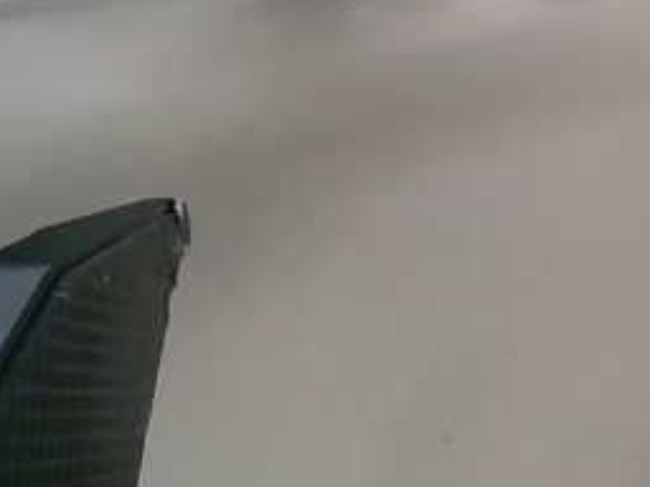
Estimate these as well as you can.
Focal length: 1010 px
Prompt: what depth is the surface at (3, 470) at
(in mm) Reply in plain English.
Response: Estimated at 68 mm.

Prompt: what depth is the surface at (184, 234) at
(in mm) Reply in plain English.
Response: Estimated at 115 mm.

Prompt: what depth is the surface at (110, 262) at
(in mm) Reply in plain English.
Response: Estimated at 87 mm.

Prompt: what depth is the surface at (440, 470) at
(in mm) Reply in plain English.
Response: Estimated at 217 mm.

Prompt: what depth is the surface at (3, 333) at
(in mm) Reply in plain English.
Response: Estimated at 72 mm.

Prompt: what depth is the surface at (346, 11) at
(in mm) Reply in plain English.
Response: Estimated at 435 mm.

